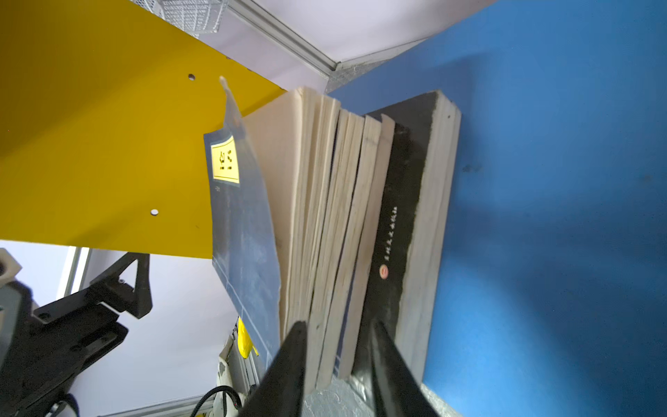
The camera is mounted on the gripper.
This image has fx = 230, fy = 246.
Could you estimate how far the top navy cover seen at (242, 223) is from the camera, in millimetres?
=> 156 mm
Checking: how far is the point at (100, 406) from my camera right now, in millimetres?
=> 602 mm
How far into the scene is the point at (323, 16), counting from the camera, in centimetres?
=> 45.5 cm
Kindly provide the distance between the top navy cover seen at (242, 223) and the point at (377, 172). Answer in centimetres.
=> 9.4 cm
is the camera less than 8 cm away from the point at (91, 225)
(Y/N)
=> N
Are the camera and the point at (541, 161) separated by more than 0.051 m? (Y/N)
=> Y
